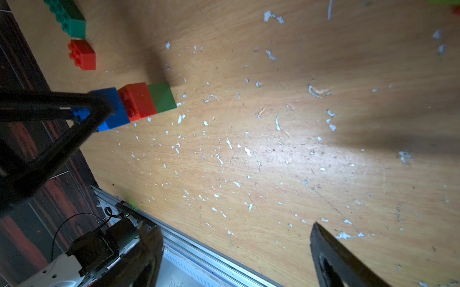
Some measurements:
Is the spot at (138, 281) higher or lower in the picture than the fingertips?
lower
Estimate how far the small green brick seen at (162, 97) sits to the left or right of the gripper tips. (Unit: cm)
left by 8.7 centimetres
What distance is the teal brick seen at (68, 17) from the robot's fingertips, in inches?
about 14.3 inches
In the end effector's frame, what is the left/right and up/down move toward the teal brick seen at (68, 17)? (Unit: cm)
left by 24.7 centimetres; up by 13.7 centimetres
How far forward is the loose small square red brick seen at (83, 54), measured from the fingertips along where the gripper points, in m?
about 0.225 metres
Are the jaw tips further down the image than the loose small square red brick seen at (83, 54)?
yes
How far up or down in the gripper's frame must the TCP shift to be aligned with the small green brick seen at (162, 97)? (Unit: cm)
up by 4.7 centimetres
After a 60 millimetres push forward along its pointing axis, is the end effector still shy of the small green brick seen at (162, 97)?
yes
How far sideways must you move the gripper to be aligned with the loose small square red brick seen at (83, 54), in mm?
left by 243 millimetres
